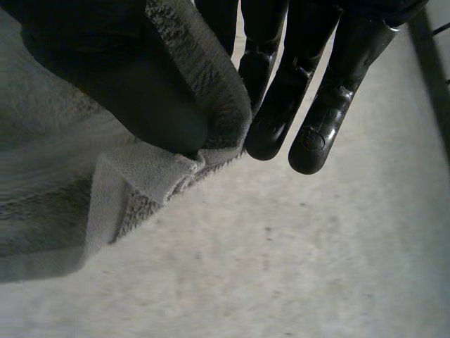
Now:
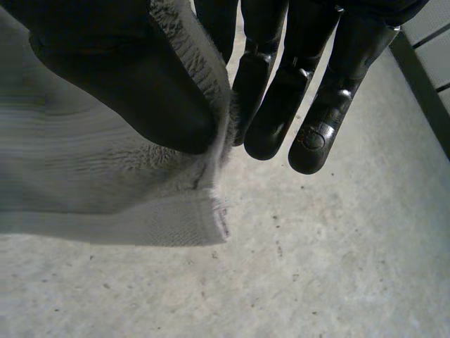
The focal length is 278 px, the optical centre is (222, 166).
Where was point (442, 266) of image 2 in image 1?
[430, 312]
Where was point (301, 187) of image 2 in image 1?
[302, 204]
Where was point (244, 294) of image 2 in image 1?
[220, 301]
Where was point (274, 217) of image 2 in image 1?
[267, 228]
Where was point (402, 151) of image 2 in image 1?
[413, 186]
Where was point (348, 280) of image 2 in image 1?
[330, 307]
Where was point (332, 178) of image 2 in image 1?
[335, 200]
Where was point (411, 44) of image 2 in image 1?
[446, 78]
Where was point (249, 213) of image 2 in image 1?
[243, 220]
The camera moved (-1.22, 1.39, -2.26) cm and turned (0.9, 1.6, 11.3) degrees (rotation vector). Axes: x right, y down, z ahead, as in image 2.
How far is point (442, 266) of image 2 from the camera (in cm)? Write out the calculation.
Same point in image 1: (430, 312)
Lens distortion: small
Corrected for the turn = (430, 312) rotated by (-0.9, -1.6, -11.3) degrees = (444, 272)
Parallax in y = 272 - 266 = 6 px, too small to triangulate
Depth ≈ 105.9 cm
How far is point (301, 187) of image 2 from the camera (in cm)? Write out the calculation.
Same point in image 1: (302, 204)
Lens distortion: small
Corrected for the turn = (302, 204) rotated by (-0.9, -1.6, -11.3) degrees = (300, 193)
Parallax in y = 193 - 187 = 6 px, too small to triangulate
Depth ≈ 81.5 cm
